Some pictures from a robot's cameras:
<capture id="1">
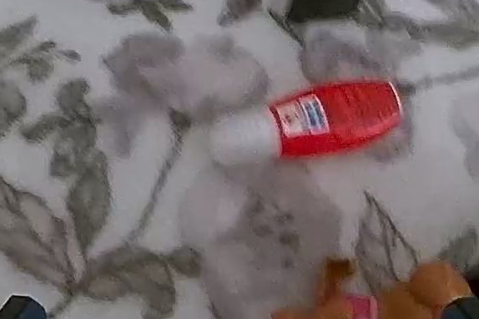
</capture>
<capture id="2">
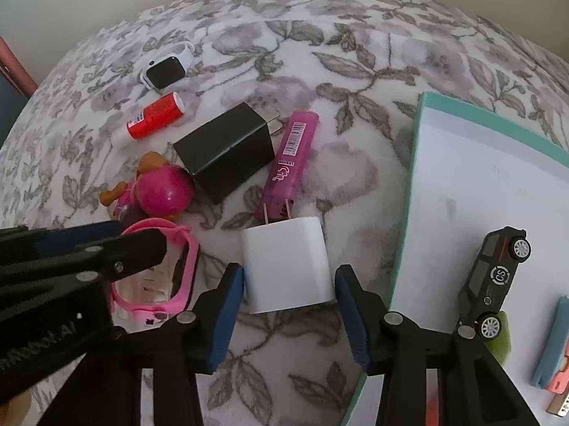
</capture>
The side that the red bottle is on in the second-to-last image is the right.
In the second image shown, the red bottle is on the left.
